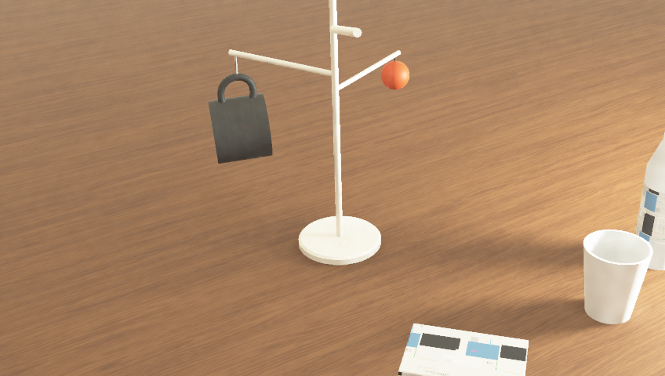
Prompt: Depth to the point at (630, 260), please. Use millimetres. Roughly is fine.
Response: 1000 millimeters

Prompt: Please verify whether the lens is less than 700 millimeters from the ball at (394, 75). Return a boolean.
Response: false

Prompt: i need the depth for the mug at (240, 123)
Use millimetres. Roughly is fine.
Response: 1087 millimeters

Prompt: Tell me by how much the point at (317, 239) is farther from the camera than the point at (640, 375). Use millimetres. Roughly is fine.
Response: 250 millimeters

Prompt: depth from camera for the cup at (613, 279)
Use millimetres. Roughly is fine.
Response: 948 millimeters

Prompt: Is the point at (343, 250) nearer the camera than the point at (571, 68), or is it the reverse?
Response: the point at (343, 250)

